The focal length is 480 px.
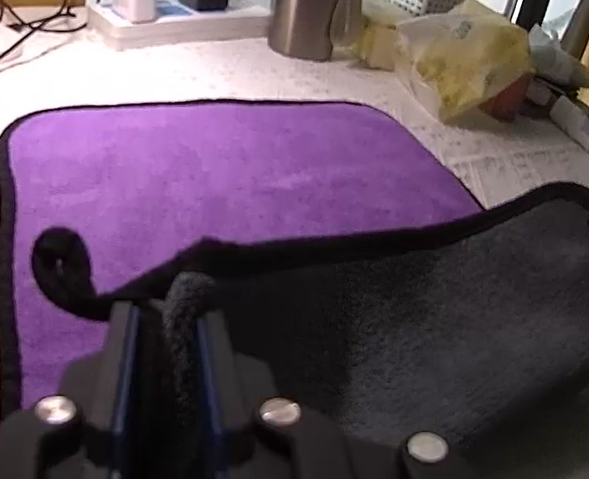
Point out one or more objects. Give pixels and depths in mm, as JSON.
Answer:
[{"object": "power strip", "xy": [167, 10], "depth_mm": 417}]

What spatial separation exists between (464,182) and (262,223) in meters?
0.187

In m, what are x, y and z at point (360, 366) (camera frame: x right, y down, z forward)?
(0.022, 0.040, 0.148)

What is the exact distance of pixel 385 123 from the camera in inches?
14.90

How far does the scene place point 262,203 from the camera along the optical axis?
262mm

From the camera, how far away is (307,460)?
72mm

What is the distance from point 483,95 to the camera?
1.345 feet

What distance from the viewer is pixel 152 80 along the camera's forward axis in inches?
13.78

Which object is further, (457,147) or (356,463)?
(457,147)

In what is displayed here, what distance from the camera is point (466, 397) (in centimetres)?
14.7

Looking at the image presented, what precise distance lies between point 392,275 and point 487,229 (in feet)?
0.231

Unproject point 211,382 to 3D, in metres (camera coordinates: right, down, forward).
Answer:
(-0.015, 0.027, 0.087)

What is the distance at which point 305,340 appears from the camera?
0.146 m

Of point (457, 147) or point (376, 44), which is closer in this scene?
point (457, 147)

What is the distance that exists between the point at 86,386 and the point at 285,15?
430 millimetres

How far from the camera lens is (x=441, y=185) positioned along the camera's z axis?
328 millimetres

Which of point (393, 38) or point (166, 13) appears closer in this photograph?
point (166, 13)

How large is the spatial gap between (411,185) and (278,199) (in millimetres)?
103
